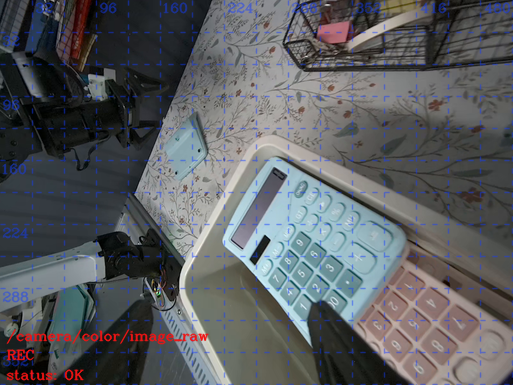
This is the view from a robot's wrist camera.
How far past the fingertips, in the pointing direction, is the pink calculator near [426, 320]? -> 46 mm
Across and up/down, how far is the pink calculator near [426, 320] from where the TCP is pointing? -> Right: 150 mm, down: 73 mm
